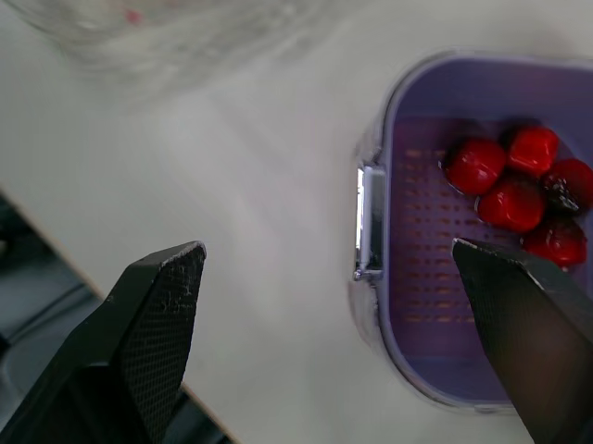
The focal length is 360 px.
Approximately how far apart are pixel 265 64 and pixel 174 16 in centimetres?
6.2

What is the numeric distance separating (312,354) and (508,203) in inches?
5.28

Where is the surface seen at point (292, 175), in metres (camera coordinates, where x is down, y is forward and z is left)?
(-0.029, 0.216, 0.002)

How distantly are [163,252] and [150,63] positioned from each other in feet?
0.572

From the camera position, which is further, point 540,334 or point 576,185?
point 576,185

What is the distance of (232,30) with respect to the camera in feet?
0.726

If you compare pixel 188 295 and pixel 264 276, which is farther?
pixel 264 276

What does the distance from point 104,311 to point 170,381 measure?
0.022 m

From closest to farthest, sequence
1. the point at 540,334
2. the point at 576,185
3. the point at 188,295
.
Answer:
the point at 540,334 → the point at 188,295 → the point at 576,185

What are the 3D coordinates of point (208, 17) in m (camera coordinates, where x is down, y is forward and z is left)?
(-0.127, 0.221, 0.053)

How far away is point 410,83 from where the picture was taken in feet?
0.478

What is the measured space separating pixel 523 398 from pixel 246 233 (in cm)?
16.0

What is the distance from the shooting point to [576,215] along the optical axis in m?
0.199

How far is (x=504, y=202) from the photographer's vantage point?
0.631 ft

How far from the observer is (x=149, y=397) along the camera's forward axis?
64 mm

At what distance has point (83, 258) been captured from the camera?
7.95 inches

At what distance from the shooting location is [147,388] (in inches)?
2.50

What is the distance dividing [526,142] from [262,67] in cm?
15.5

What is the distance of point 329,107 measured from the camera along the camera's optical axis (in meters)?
0.221

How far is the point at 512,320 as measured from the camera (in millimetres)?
74

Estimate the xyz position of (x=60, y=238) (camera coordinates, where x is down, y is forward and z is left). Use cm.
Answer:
(0.8, 20.2, 13.1)

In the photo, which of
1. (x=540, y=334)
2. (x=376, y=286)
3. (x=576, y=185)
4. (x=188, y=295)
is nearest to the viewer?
(x=540, y=334)
